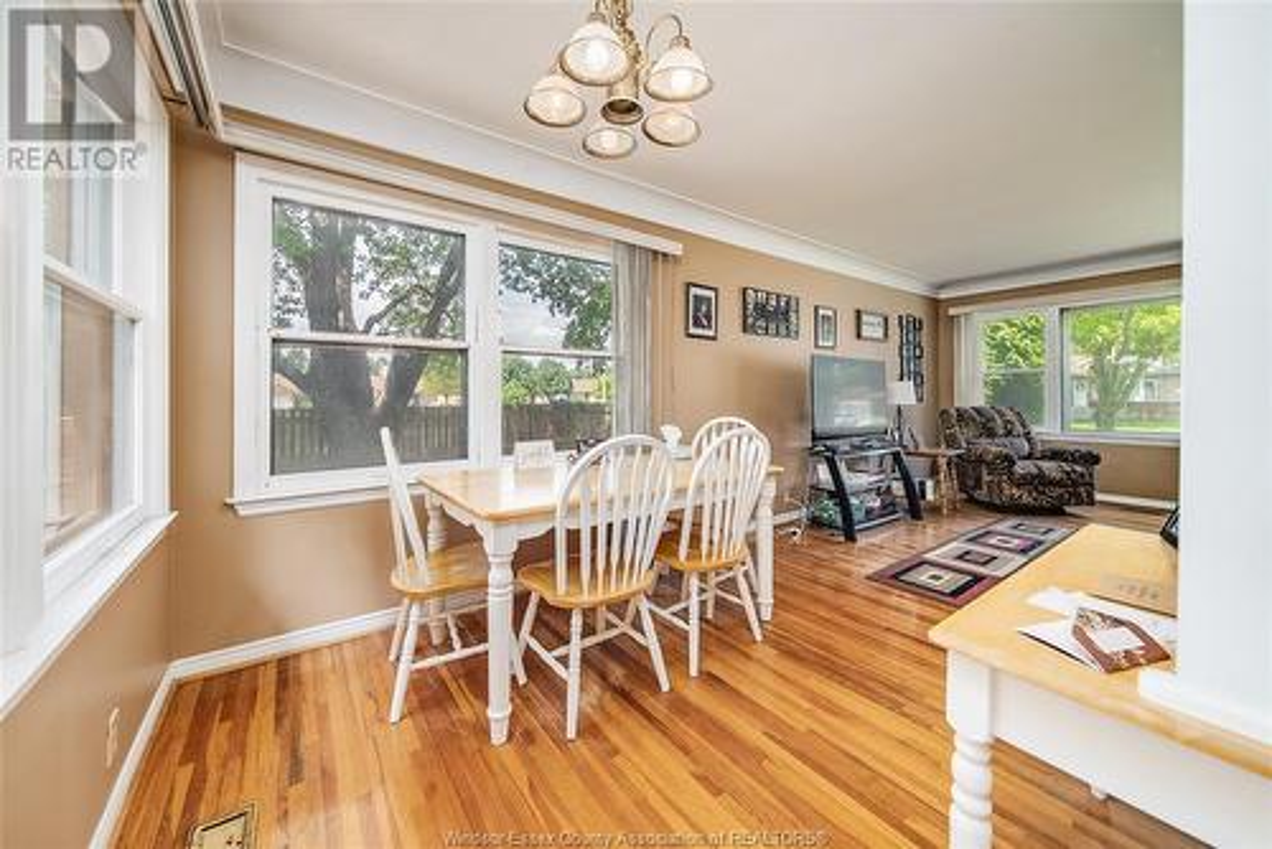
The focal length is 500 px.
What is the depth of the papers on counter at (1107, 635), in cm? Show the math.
Endpoints: (1029, 602), (1175, 641)
Actual size ≈ 24.4 cm
Size in pixels = √((1175 − 1029)² + (641 − 602)²) = 151 px
Depth = focal length × actual size / size in pixels = 500 × 24.4 / 151 = 80.8 cm
